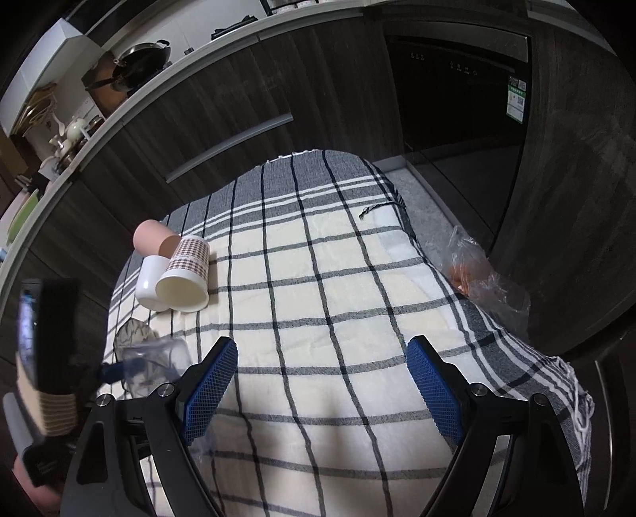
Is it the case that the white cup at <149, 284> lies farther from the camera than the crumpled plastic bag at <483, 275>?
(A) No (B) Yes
A
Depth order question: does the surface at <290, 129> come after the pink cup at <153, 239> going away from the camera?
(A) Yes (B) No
A
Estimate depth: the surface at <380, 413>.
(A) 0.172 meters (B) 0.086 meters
A
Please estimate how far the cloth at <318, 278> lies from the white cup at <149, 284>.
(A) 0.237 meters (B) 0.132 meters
A
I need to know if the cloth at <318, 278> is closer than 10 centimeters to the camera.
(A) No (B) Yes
A
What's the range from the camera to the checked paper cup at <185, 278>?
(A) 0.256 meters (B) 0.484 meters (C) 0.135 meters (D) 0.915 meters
A
